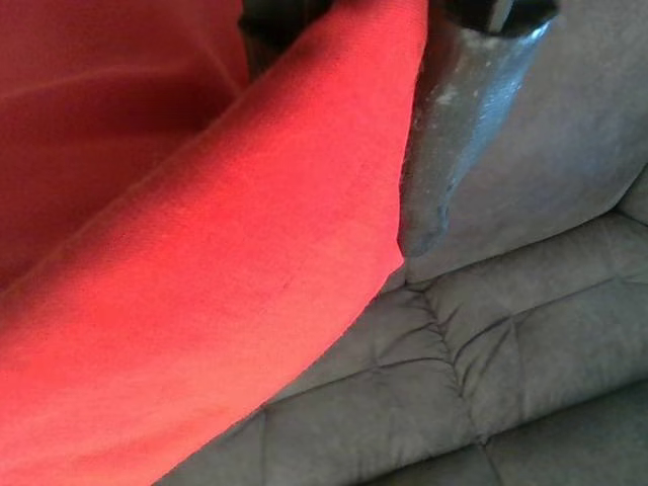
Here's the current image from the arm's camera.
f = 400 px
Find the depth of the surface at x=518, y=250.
I'd say 82.9 centimeters.
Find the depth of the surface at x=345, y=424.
I'd say 75.5 centimeters.
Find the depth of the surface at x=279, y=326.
I'd say 6.3 centimeters.
